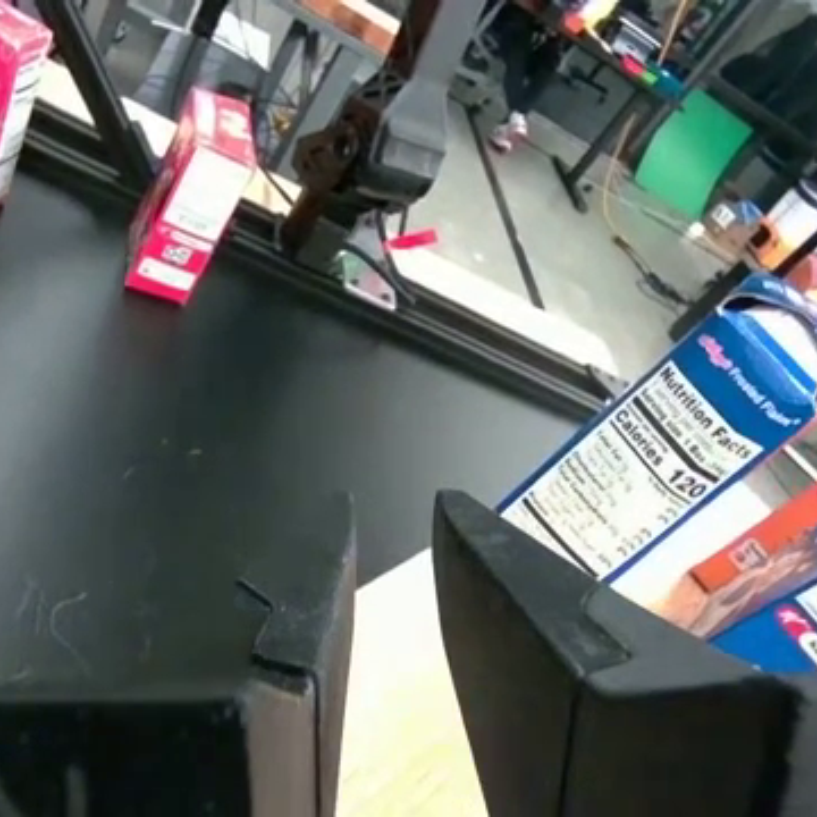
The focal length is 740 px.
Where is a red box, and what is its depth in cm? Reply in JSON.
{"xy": [209, 162], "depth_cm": 44.4}
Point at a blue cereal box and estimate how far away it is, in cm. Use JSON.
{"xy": [722, 400], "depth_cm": 19.3}
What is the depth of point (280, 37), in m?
2.744
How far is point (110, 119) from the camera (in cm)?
52.0
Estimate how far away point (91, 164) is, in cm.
54.9
